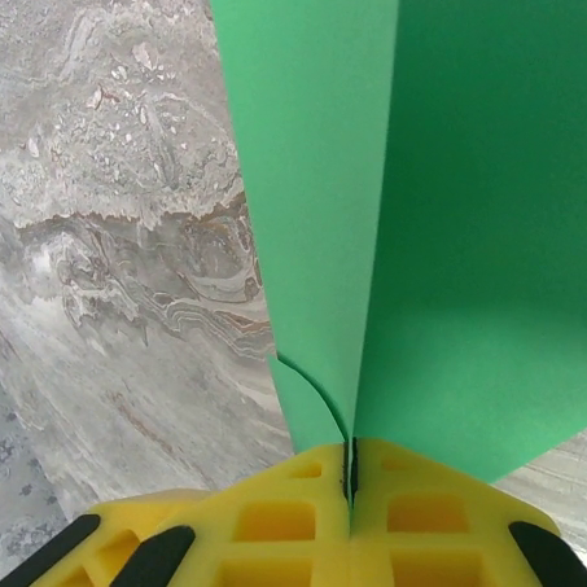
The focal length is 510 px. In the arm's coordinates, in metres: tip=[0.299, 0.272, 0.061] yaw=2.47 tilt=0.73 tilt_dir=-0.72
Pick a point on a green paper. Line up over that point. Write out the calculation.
Green paper: pixel (441, 132)
Where the gripper would land: (430, 398)
Error right in the picture ≈ -0.004 m
Error up in the picture ≈ 0.057 m
Picture right, in the arm's axes = (cos(yaw), sin(yaw)) = (cos(2.47), sin(2.47)) = (-0.783, 0.622)
Picture up, in the arm's axes = (-sin(yaw), cos(yaw)) = (-0.622, -0.783)
Move = error right · picture right + error up · picture up = -0.004 · (-0.783, 0.622) + 0.057 · (-0.622, -0.783) = (-0.032, -0.047) m
Target = tip + move = (0.299, 0.272) + (-0.032, -0.047) = (0.267, 0.225) m
Length of the move = √((-0.032)² + (-0.047)²) = 0.057 m
Already lined up (within 0.02 m)? 0.057 ≥ 0.02, so no
